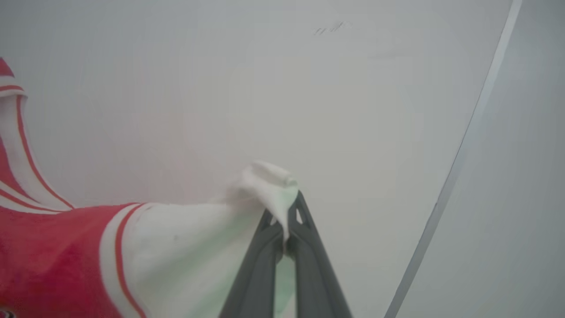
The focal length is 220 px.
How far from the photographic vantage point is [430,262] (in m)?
0.347

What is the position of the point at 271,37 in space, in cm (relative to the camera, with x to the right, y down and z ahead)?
(-1.7, -21.2, 37.7)

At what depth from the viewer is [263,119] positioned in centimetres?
37.9

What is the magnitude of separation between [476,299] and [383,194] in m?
0.237

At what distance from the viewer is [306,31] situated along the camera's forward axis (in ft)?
1.241

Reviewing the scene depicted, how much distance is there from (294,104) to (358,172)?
158 mm

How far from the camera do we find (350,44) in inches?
14.84

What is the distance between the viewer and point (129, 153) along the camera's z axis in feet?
1.251

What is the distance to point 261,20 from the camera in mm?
377

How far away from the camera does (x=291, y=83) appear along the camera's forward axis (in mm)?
378

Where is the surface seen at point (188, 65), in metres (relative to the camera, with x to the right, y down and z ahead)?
(-0.163, -0.164, 0.376)

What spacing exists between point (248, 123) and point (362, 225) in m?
0.258

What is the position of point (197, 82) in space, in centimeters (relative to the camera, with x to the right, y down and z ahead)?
(-14.8, -13.2, 37.6)

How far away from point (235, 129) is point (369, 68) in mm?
259

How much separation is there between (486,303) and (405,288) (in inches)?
5.86

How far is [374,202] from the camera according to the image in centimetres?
36.0

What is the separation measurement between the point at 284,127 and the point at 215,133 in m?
0.122

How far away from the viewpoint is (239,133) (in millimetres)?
381
